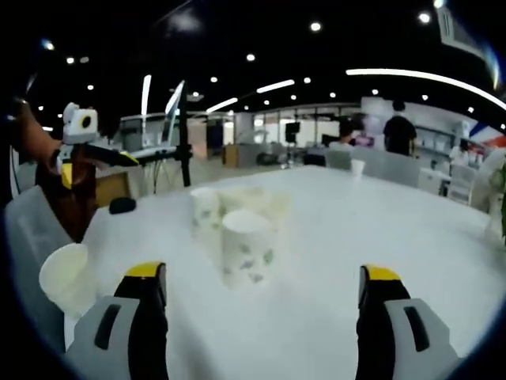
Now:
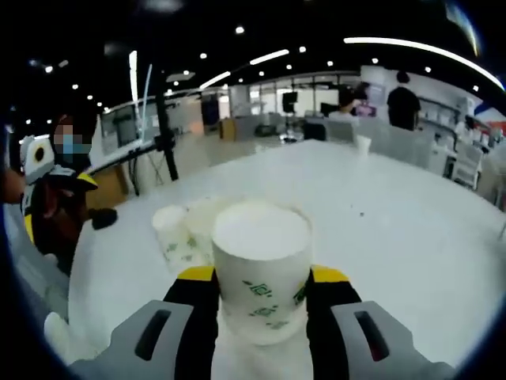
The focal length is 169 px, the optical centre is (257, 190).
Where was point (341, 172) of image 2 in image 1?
[337, 187]
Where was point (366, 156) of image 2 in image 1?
[360, 177]
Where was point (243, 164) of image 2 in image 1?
[251, 179]
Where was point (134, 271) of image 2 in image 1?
[156, 243]
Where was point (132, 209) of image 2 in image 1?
[151, 202]
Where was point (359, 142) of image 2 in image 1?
[353, 165]
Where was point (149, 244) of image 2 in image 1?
[171, 225]
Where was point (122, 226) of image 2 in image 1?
[141, 212]
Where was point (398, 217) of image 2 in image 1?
[385, 216]
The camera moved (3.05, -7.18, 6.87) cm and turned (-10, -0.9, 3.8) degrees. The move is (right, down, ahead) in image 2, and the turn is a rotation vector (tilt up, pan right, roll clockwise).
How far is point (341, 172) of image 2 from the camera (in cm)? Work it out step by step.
Match in image 1: (337, 187)
Lens distortion: too large to triangulate
Depth ~ 49.5 cm
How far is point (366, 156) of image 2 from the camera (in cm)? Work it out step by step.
Match in image 1: (360, 177)
Lens distortion: too large to triangulate
Depth ~ 65.6 cm
